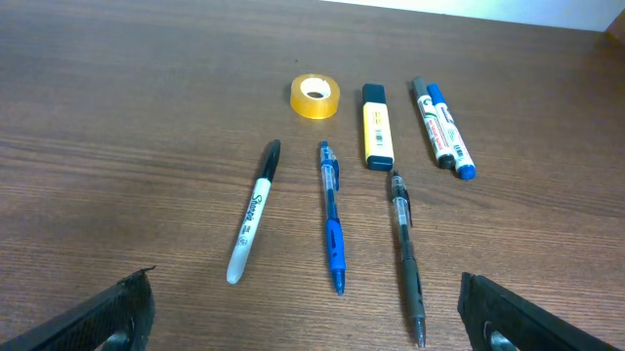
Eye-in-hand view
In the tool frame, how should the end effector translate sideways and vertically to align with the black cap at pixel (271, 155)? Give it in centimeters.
Move the gripper 3.5 cm left and 3.1 cm down.
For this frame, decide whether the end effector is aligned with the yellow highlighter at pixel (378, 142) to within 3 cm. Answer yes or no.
no
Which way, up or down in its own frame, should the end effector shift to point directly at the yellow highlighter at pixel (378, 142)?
The gripper should go down.
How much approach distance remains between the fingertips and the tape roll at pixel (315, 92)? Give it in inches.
Estimated 11.2 in.
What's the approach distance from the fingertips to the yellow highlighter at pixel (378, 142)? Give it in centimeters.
Around 21.3 cm to go.
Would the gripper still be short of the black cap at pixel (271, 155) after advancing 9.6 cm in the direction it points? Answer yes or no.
yes
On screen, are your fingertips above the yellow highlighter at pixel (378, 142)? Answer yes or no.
No.
